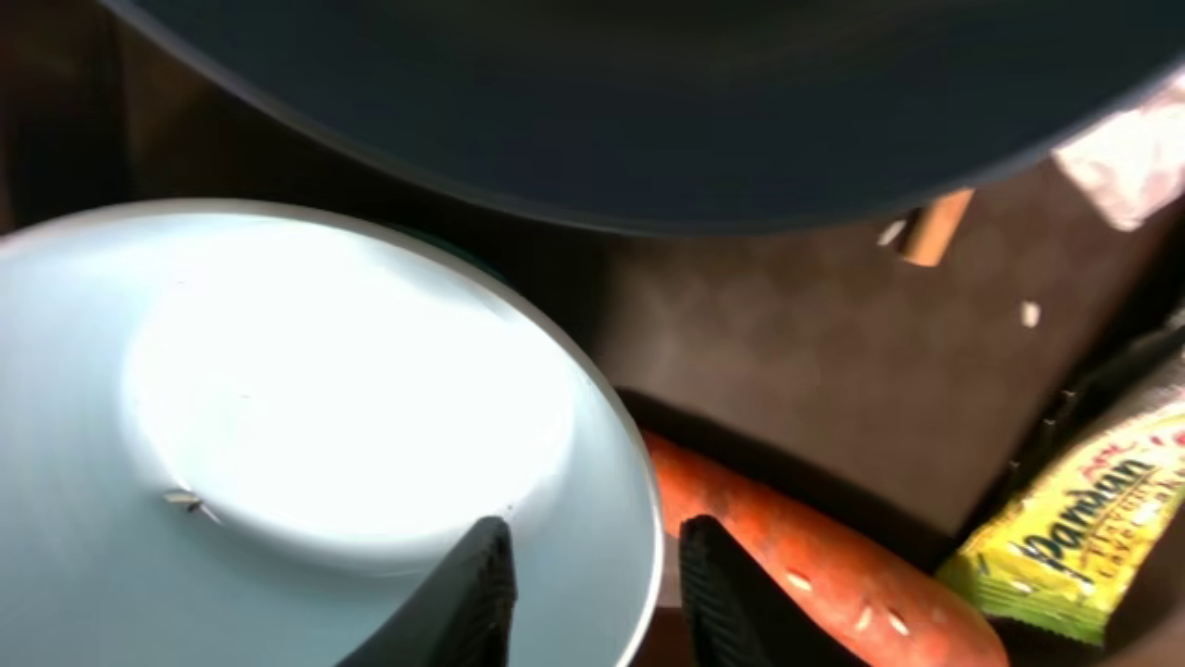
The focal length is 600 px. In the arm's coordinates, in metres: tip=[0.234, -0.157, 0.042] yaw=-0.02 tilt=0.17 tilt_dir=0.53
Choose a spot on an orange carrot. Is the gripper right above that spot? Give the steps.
Orange carrot: at (885, 610)
Going straight down, the gripper lands at: (568, 437)
Error right in the picture ~ 0.076 m
Error up in the picture ~ -0.048 m
Picture right, in the arm's axes = (cos(yaw), sin(yaw)) = (cos(-0.02), sin(-0.02)) = (1.000, -0.020)
Picture up, in the arm's axes = (-sin(yaw), cos(yaw)) = (0.020, 1.000)
Move = error right * picture right + error up * picture up = 0.076 * (1.000, -0.020) + (-0.048) * (0.020, 1.000) = (0.075, -0.050) m
New position = tip + move = (0.234, -0.157) + (0.075, -0.050) = (0.309, -0.207) m
Length of the move = sqrt(0.075**2 + (-0.050)**2) = 0.090 m
Lined up (within 0.02 m)? 0.090 >= 0.02, so no
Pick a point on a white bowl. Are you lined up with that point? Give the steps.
White bowl: at (360, 332)
Going straight down, the gripper lands at: (568, 437)
Error right in the picture ~ -0.039 m
Error up in the picture ~ 0.026 m
Picture right, in the arm's axes = (cos(yaw), sin(yaw)) = (cos(-0.02), sin(-0.02)) = (1.000, -0.020)
Picture up, in the arm's axes = (-sin(yaw), cos(yaw)) = (0.020, 1.000)
Move = error right * picture right + error up * picture up = -0.039 * (1.000, -0.020) + 0.026 * (0.020, 1.000) = (-0.038, 0.027) m
New position = tip + move = (0.234, -0.157) + (-0.038, 0.027) = (0.196, -0.130) m
Length of the move = sqrt((-0.038)**2 + 0.027**2) = 0.047 m
Lined up (within 0.02 m)? 0.047 >= 0.02, so no
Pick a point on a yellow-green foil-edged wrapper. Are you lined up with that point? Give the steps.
Yellow-green foil-edged wrapper: at (1043, 567)
Going straight down, the gripper lands at: (568, 437)
Error right in the picture ~ 0.136 m
Error up in the picture ~ -0.056 m
Picture right, in the arm's axes = (cos(yaw), sin(yaw)) = (cos(-0.02), sin(-0.02)) = (1.000, -0.020)
Picture up, in the arm's axes = (-sin(yaw), cos(yaw)) = (0.020, 1.000)
Move = error right * picture right + error up * picture up = 0.136 * (1.000, -0.020) + (-0.056) * (0.020, 1.000) = (0.135, -0.059) m
New position = tip + move = (0.234, -0.157) + (0.135, -0.059) = (0.369, -0.216) m
Length of the move = sqrt(0.135**2 + (-0.059)**2) = 0.147 m
Lined up (within 0.02 m)? 0.147 >= 0.02, so no
